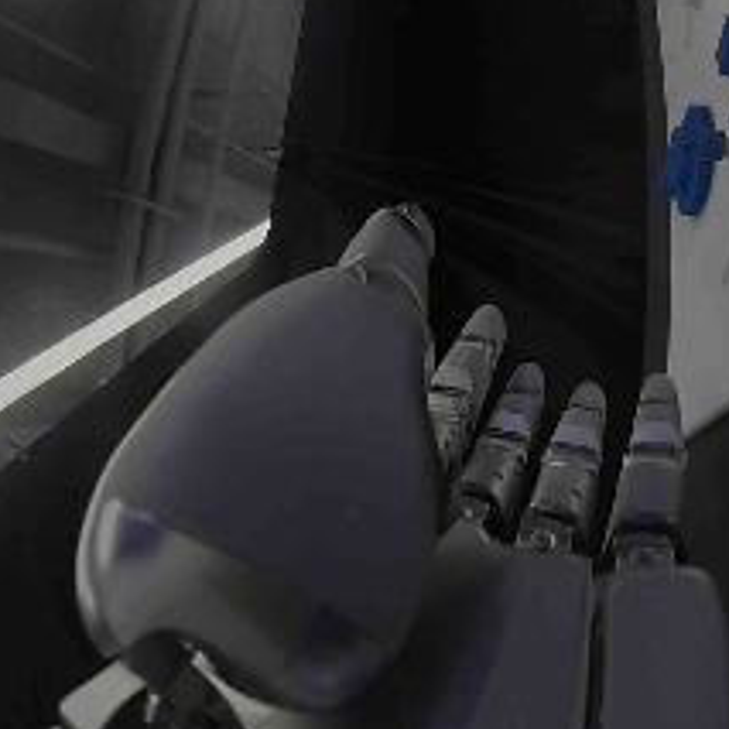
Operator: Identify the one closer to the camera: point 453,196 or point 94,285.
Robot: point 453,196
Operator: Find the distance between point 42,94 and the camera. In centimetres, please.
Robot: 169
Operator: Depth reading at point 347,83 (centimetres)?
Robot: 144
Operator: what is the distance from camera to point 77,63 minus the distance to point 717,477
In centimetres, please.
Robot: 159
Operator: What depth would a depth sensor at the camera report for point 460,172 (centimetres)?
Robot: 132
